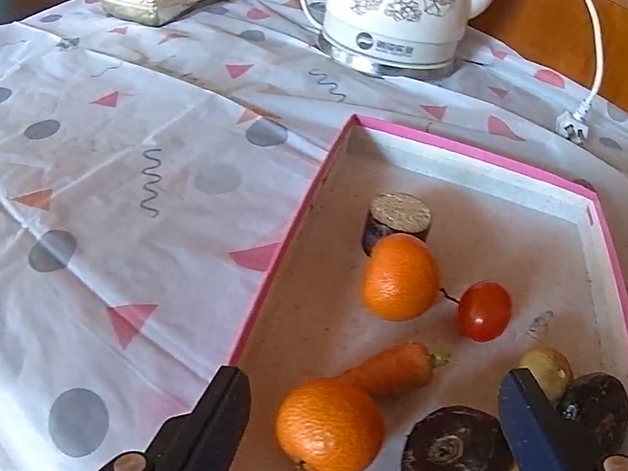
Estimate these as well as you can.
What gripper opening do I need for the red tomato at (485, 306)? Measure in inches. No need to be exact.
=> 1
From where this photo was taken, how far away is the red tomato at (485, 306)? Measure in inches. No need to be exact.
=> 8
